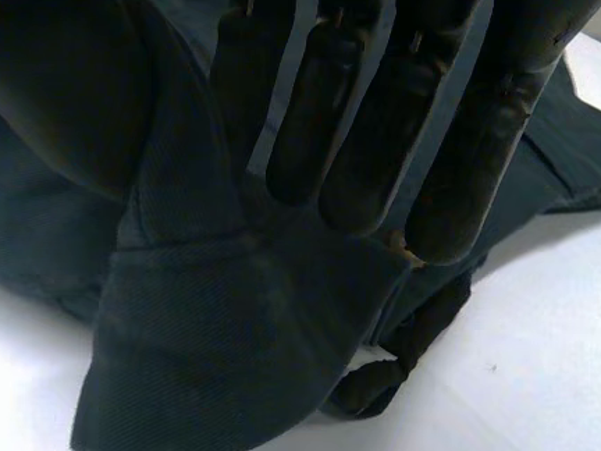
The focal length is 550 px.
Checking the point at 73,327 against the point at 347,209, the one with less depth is the point at 347,209.
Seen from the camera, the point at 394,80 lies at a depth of 123 mm.
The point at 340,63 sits 130 mm from the camera.
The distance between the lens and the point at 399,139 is 123 mm.
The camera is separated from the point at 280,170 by 136 mm.
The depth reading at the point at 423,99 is 123 mm.
